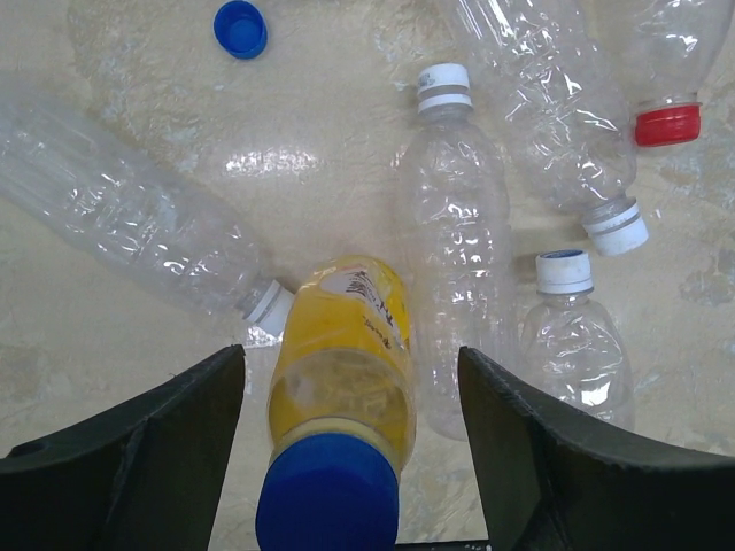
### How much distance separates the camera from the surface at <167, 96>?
The distance from the camera to the surface at <167, 96> is 0.284 m.

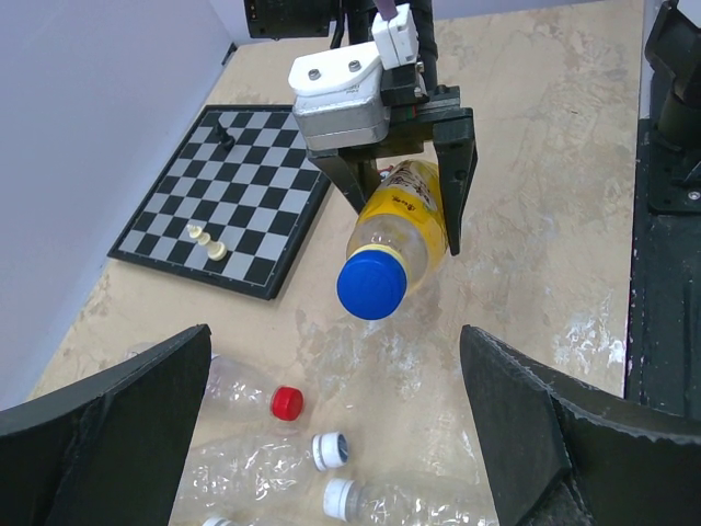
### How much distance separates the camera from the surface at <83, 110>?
The distance from the camera to the surface at <83, 110> is 0.637 m.

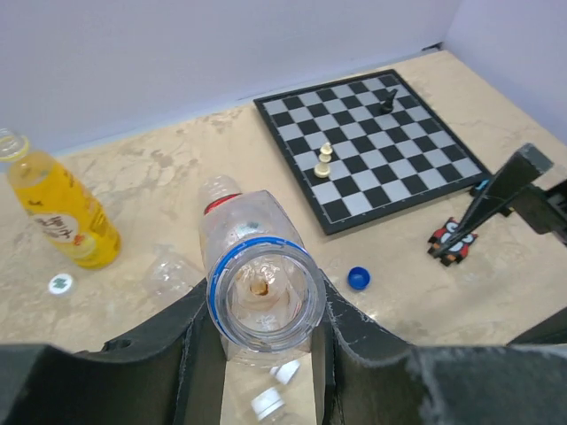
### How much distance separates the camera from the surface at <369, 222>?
The distance from the camera to the surface at <369, 222> is 0.536 m.

